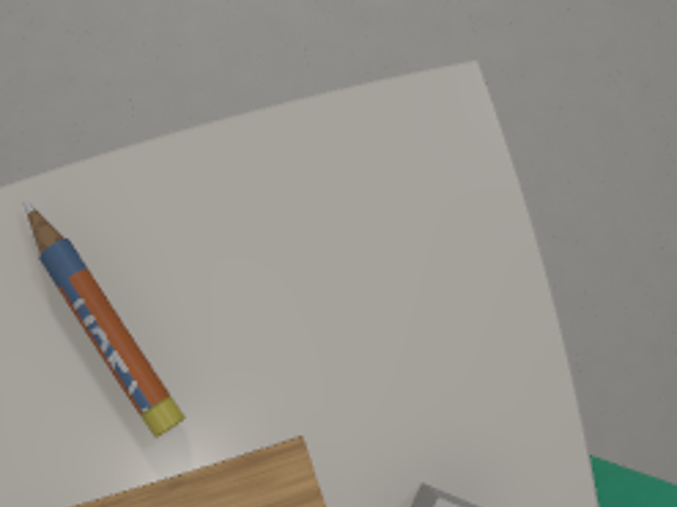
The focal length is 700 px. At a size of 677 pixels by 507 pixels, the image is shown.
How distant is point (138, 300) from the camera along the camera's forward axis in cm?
29.6

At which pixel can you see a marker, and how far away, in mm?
[105,327], 278 mm

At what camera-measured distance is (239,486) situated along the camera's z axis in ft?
0.943

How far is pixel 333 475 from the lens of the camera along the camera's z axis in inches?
11.59

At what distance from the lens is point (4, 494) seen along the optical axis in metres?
0.279

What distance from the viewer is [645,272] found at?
1.301m

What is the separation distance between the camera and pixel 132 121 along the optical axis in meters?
1.246

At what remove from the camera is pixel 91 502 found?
28.0cm

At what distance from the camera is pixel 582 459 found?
1.004 ft
